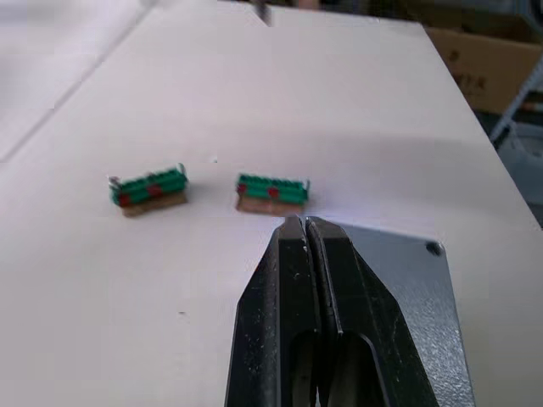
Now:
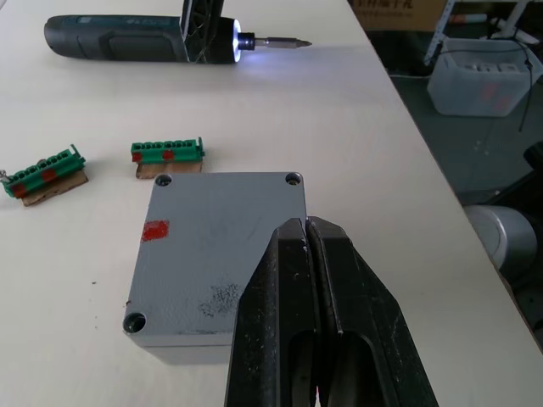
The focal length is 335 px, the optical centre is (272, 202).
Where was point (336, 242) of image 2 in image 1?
on the gripper
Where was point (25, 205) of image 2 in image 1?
[126, 215]
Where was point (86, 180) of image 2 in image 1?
[185, 201]
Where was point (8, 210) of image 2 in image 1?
[111, 217]
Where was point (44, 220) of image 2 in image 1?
[141, 233]
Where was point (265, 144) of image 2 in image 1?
[367, 199]
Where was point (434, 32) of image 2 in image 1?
[503, 115]
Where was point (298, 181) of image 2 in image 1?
[441, 249]
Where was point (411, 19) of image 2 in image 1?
[481, 100]
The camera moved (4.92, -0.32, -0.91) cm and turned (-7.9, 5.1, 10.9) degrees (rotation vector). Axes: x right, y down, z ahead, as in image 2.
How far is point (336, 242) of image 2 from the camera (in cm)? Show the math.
Match in image 1: it moves with the camera, so can't triangulate
Depth by eye ~ 7.5 cm
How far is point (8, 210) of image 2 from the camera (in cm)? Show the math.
Match in image 1: (111, 217)
Lens distortion: small
With the camera's turn undone = (111, 217) rotated by (7.9, -5.1, -10.9) degrees = (75, 205)
Shift in x = 75 - 8 = 67 px
Pixels from centre = 75 - 272 = -197 px
Depth = (focal length * move right - pixels from centre * move ahead) / shift = (335 * 4.92 - (-197) * (-0.91)) / 67 = (1648.2 - 179.27) / 67 = 1468.93 / 67 = 21.9 cm
